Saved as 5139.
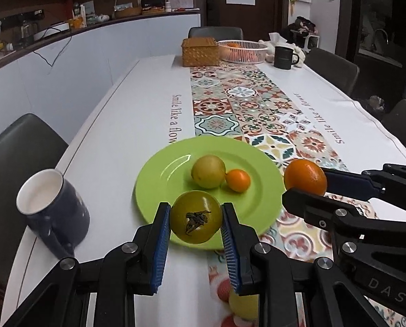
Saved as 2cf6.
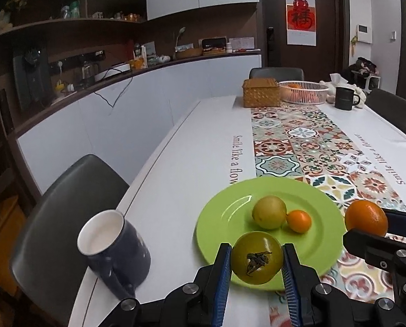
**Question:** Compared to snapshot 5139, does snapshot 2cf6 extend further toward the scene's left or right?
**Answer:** left

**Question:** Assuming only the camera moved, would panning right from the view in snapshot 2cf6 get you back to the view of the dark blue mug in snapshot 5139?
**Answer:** yes

